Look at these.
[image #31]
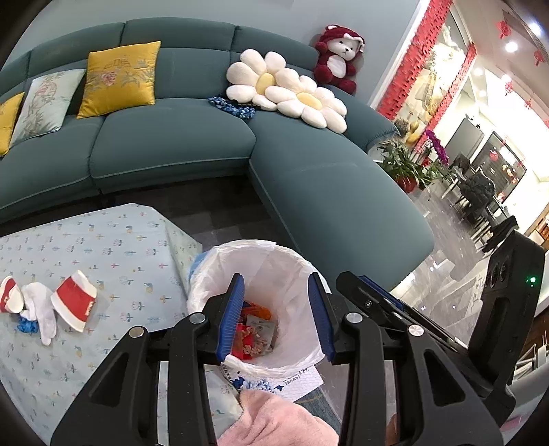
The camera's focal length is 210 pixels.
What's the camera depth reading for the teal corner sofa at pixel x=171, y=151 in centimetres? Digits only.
69.2

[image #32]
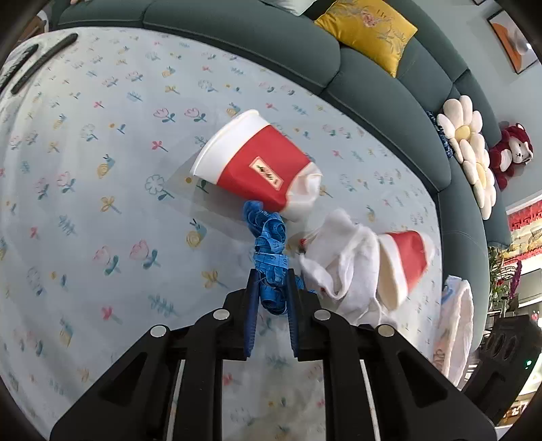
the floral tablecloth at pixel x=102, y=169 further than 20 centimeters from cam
No

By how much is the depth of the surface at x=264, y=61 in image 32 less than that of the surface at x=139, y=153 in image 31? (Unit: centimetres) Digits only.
13.3

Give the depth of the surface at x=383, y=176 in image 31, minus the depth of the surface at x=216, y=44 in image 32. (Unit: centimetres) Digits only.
53.4

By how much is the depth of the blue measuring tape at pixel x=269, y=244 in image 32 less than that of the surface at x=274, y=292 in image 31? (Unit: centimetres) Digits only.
35.8

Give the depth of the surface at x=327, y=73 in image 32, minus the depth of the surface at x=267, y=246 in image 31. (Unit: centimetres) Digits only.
9.4

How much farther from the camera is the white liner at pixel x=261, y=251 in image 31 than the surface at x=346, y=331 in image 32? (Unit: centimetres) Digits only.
35.3

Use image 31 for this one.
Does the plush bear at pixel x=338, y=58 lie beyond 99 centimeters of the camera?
Yes

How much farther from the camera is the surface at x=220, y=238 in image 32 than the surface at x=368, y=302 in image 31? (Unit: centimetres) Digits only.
2.5

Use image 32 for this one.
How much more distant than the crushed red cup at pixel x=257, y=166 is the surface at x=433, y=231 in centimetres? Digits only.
17.0

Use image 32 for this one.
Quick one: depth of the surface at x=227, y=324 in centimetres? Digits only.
7.3

